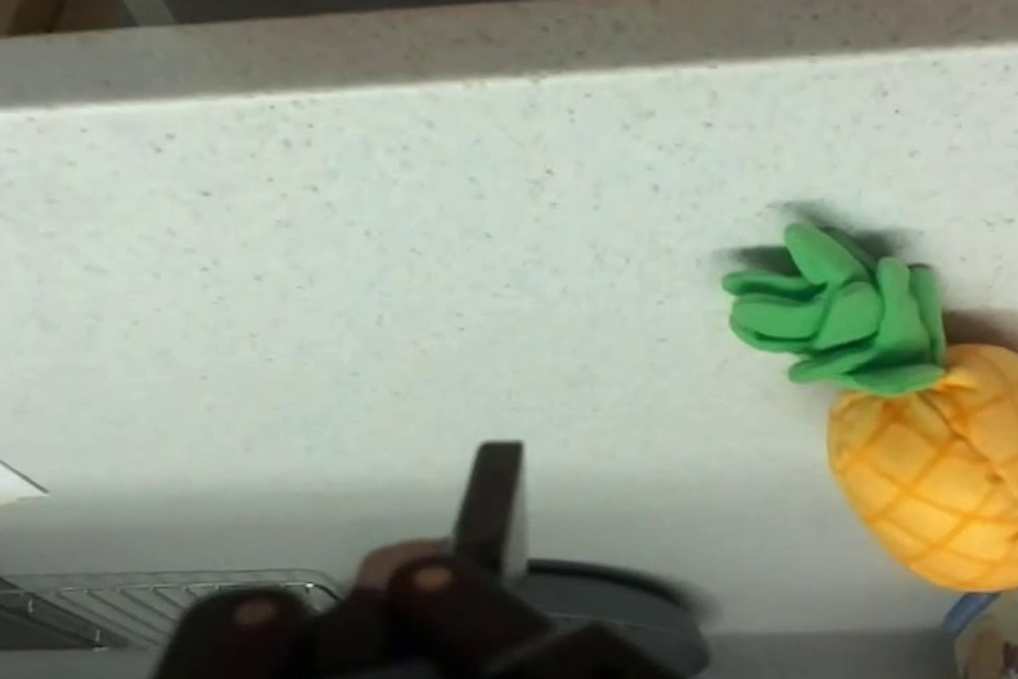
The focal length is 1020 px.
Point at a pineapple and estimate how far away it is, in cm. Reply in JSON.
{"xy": [956, 441], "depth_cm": 32.8}
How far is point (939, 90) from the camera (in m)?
0.256
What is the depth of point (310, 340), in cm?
36.6
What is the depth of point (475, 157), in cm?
27.8
